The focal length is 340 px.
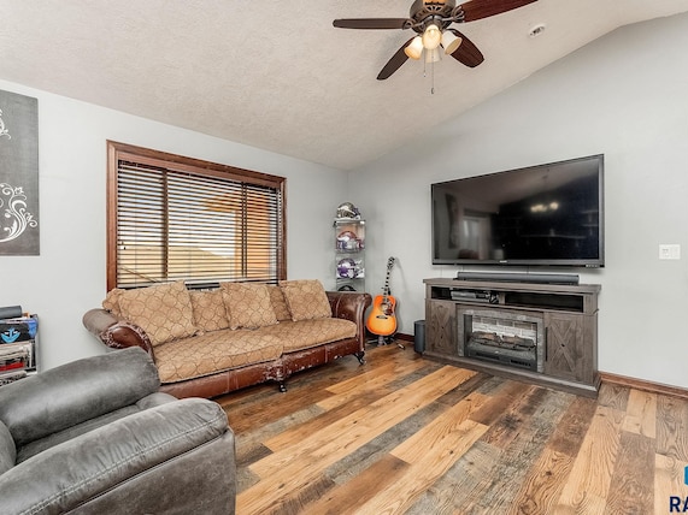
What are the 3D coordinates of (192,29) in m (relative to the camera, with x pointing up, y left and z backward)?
(1.49, 0.99, -2.18)

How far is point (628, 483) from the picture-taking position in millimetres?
1687

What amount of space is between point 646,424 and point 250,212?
378 cm

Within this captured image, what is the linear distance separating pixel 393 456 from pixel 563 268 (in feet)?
7.99

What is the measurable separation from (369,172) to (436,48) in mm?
2554

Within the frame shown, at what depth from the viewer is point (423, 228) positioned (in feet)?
13.7

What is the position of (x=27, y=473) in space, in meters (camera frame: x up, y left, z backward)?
(-0.48, 0.70, -0.73)

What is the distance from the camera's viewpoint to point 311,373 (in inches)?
125

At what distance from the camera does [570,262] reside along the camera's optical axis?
9.80 ft

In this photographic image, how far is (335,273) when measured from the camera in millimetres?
4647

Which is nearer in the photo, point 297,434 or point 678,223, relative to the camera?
point 297,434

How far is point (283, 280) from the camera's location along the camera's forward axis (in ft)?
12.8

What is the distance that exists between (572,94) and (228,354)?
3814mm

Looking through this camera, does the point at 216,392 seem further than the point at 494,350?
No

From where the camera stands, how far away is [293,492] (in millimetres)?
1592

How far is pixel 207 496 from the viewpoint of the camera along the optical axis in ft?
3.13

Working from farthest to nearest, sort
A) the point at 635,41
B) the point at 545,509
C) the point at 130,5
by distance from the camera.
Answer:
the point at 635,41 → the point at 130,5 → the point at 545,509

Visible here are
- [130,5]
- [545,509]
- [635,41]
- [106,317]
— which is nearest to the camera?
[545,509]

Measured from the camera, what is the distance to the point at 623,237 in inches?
116

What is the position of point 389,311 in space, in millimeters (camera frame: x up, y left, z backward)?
(-643, -549, -4083)

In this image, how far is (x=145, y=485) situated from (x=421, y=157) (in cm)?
411

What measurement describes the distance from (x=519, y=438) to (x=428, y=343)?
1.60 metres

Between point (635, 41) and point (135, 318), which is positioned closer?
point (135, 318)
